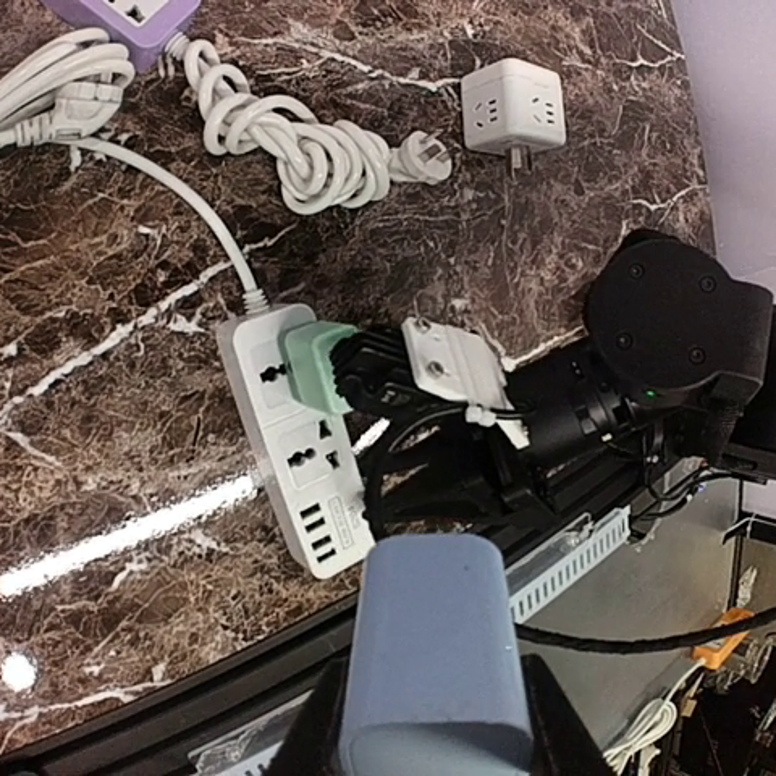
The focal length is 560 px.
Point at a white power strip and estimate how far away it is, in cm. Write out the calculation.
Location: (303, 445)
Edges: (256, 455), (345, 430)
Apparent span = √((345 − 256)² + (455 − 430)²) = 92 px
True span ≈ 5.2 cm
Distance from the camera = focal length × true span ÷ apparent span = 560 × 5.2 ÷ 92 = 31.7 cm
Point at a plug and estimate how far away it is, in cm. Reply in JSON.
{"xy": [511, 97], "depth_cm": 32.9}
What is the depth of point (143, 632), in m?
0.28
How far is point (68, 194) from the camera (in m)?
0.23
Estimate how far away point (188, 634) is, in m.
0.29
